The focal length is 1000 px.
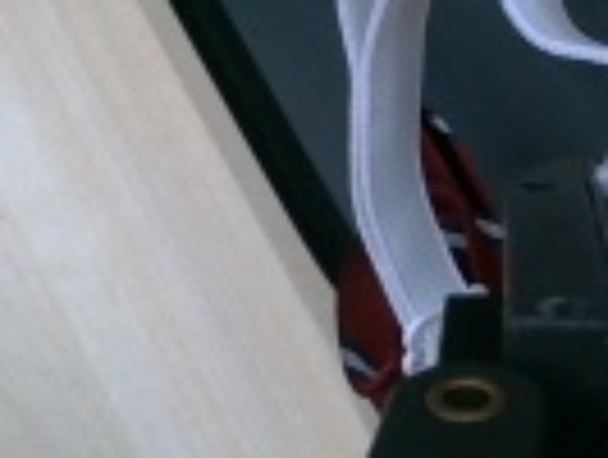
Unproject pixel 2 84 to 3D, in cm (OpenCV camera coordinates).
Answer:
(-9.6, -4.8, 35.1)

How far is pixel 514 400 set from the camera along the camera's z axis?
0.070 m

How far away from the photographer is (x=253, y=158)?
1.087 ft

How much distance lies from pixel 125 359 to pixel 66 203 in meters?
0.054

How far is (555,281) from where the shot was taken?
79 mm

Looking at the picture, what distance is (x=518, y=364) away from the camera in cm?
7.5

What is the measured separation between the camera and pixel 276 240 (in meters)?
0.327

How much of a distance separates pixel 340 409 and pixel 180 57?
0.126 metres

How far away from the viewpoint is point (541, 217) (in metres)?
0.091

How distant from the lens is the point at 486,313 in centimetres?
8.8

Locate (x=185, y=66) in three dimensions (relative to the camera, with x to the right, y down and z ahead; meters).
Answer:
(-0.037, -0.054, 0.340)

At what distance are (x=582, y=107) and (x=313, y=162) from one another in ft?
0.292

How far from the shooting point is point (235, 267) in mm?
329

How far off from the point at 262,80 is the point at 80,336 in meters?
0.099

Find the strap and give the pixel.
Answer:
(395, 52)

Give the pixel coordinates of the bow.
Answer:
[436,235]
